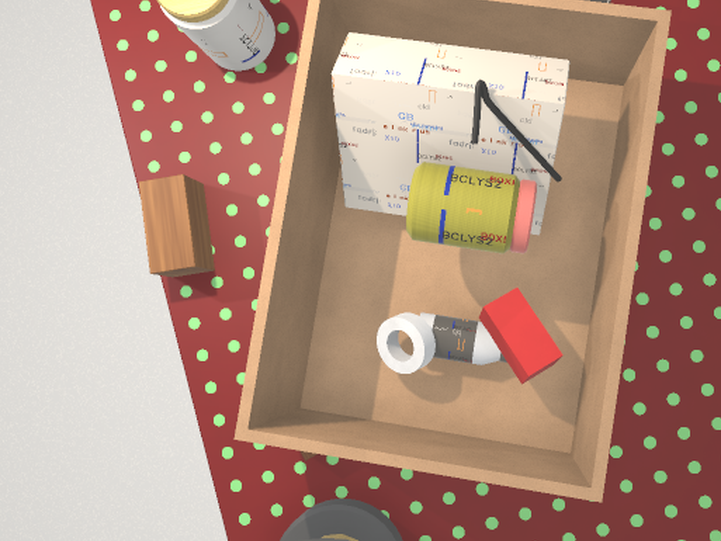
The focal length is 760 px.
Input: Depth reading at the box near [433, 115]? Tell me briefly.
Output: Approximately 65.0 cm.
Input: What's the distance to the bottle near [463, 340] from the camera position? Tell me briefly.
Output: 73.0 cm or so.
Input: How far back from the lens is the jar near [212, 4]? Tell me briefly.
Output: 69.9 cm, roughly.
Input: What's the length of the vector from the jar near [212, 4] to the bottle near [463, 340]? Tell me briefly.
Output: I'd say 38.3 cm.
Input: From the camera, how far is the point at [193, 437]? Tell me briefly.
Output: It's 169.5 cm away.
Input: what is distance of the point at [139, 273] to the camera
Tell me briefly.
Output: It's about 174.5 cm away.
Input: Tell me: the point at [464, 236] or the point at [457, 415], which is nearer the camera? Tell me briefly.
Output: The point at [464, 236] is nearer the lens.
